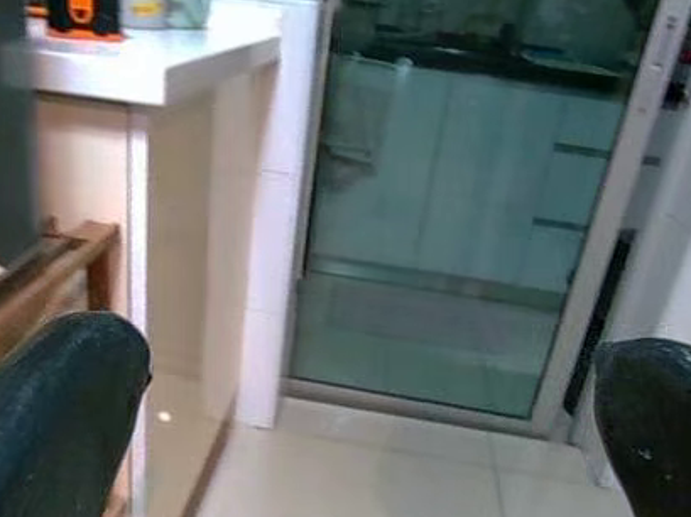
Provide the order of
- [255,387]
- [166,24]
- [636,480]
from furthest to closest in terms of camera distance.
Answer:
[255,387] > [166,24] > [636,480]

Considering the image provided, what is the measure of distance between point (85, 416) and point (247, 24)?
3.309 ft

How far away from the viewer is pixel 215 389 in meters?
1.05

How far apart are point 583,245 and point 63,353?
1267 millimetres

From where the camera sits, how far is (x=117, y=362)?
3.45 inches

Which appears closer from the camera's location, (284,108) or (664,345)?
(664,345)

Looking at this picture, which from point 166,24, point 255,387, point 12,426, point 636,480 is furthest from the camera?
point 255,387

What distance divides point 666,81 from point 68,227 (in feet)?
3.15

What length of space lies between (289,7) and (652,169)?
663 mm

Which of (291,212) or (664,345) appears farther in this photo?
(291,212)

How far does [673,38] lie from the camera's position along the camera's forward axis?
1118mm

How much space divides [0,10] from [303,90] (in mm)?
649

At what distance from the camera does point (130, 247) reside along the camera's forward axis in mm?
667

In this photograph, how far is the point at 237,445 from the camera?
1.20 m

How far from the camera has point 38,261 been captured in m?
0.55

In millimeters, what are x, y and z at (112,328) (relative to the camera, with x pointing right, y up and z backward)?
(-30, -9, -88)

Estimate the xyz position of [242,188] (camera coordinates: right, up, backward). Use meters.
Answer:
(-0.153, 0.103, -1.018)

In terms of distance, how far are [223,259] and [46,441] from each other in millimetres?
922

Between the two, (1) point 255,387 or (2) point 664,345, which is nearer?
(2) point 664,345

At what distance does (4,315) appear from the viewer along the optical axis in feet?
1.53

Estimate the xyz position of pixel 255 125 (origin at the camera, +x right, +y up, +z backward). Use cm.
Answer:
(-13.4, 19.8, -103.0)

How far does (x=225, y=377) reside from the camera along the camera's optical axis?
3.627 feet

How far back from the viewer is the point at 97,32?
2.302 ft
